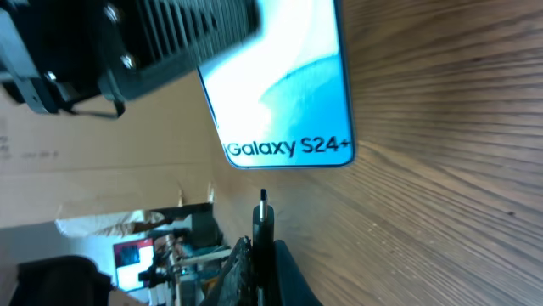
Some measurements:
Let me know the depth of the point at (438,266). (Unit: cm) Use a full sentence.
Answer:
From where the picture was taken, the point at (438,266) is about 23.1 centimeters away.
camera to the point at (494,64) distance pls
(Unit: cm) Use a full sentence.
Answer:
The camera is separated from the point at (494,64) by 18.3 centimeters.
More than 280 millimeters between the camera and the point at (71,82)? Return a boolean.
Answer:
False
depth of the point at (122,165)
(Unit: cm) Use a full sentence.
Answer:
The z-distance from the camera to the point at (122,165) is 85.0 centimeters.
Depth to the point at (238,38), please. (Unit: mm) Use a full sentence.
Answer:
Looking through the camera, the point at (238,38) is about 120 millimeters away.
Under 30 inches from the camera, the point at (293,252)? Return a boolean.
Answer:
True
